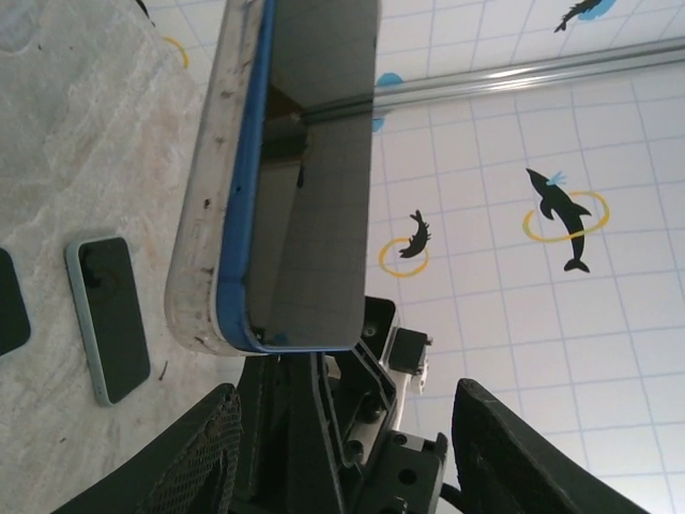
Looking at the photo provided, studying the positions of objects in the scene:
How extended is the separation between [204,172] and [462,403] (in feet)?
0.245

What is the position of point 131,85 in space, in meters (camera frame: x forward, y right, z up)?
(0.469, -0.237, 0.196)

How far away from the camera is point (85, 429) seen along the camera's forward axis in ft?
1.131

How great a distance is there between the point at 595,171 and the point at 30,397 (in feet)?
2.575

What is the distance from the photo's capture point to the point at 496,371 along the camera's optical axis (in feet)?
2.084

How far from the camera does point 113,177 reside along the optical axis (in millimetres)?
421

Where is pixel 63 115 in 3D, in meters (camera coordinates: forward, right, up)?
(0.360, -0.241, 0.125)

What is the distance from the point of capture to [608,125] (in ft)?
2.282

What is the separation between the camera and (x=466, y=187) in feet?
2.310

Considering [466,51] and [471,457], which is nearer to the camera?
[471,457]

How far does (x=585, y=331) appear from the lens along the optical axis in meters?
0.632

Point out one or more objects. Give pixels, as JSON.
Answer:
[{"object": "blue phone", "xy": [305, 182]}]

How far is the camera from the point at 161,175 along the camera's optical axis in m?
0.515

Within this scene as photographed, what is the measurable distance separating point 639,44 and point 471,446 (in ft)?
2.804

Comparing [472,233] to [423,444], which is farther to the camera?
[472,233]

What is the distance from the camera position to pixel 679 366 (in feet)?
1.986

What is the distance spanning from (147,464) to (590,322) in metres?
0.706

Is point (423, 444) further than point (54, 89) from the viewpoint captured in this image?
No
